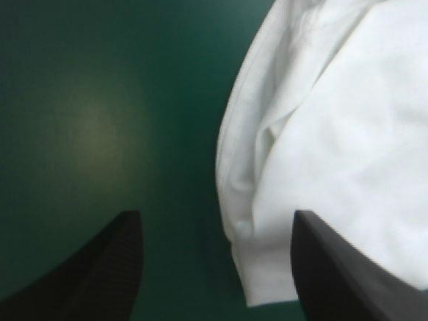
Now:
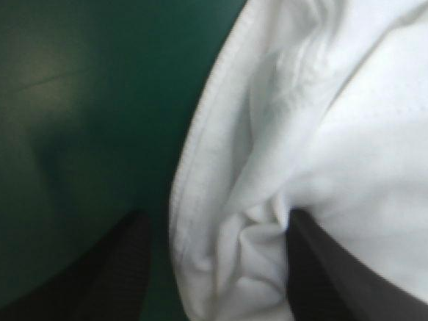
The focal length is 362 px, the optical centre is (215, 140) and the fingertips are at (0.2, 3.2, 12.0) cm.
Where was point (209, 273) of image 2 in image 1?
[242, 193]
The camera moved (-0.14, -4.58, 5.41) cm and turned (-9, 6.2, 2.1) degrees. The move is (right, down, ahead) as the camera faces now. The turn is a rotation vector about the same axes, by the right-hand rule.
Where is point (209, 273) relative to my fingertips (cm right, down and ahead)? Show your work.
Match in image 1: (242, 193)
Lens distortion: small
With the camera's turn undone = (242, 193) rotated by (9, -6.2, -2.1) degrees = (203, 135)
Parallax in y = 135 − 273 = -138 px
Pixels from centre = 135 − 140 = -5 px
Depth = (focal length × move down − pixels from centre × move ahead) / parallax = (362 × (-4.58) − (-5) × 5.41) / (-138) = (-1657.96 − (-27.05)) / (-138) = -1630.91 / (-138) = 11.8 cm
Right of the camera = (x − centre x) × depth / focal length = (209 − 215) × 11.8 / 362 = -0.2 cm
Down from the camera = (y − centre y) × depth / focal length = (273 − 140) × 11.8 / 362 = 4.3 cm
From the fingertips = (right, down, depth) − fingertips = (-0.2, 4.3, 11.8) − (0.2, 3.2, 12.0) = (-0.4, 1.1, -0.2) cm
Between the fingers? maybe
